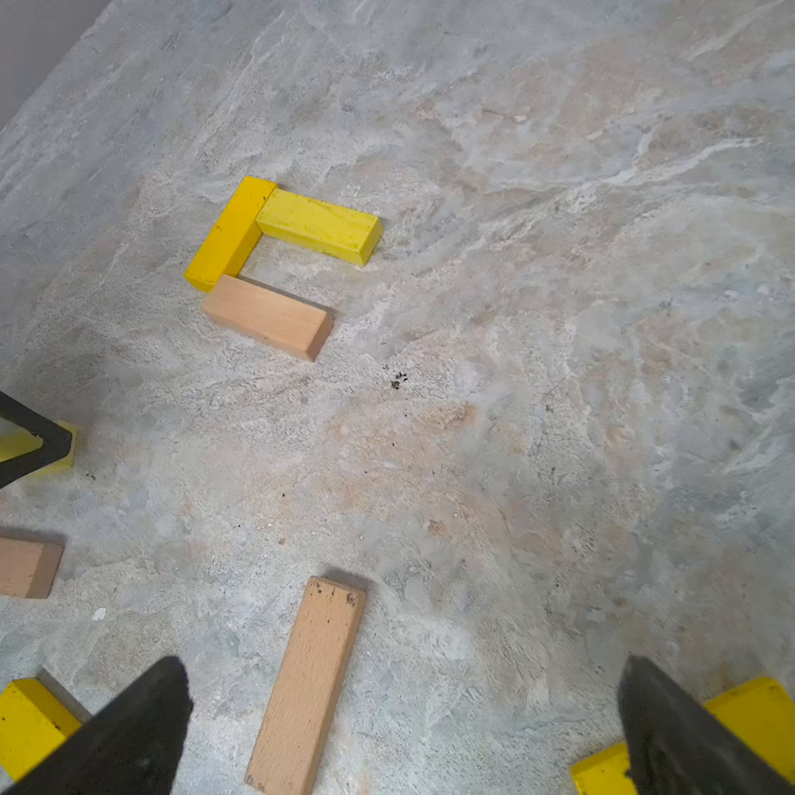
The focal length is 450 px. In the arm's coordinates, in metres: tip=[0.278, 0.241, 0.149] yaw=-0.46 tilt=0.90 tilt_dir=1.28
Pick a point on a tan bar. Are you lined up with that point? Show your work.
Tan bar: at (309, 687)
Spot straight below the gripper: (455, 653)
Gap right in the picture ~ -0.069 m
Gap up in the picture ~ -0.014 m
Picture right, in the arm's axes = (cos(yaw), sin(yaw)) = (cos(-0.46), sin(-0.46)) = (0.896, -0.444)
Picture up, in the arm's axes = (-sin(yaw), cos(yaw)) = (0.444, 0.896)
Move = gap right * picture right + gap up * picture up = -0.069 * (0.896, -0.444) + (-0.014) * (0.444, 0.896) = (-0.068, 0.018) m
Target = tip + move = (0.278, 0.241) + (-0.068, 0.018) = (0.210, 0.259) m
Length of the move = sqrt((-0.068)**2 + 0.018**2) = 0.070 m
Lined up (within 0.02 m)? 0.070 >= 0.02, so no
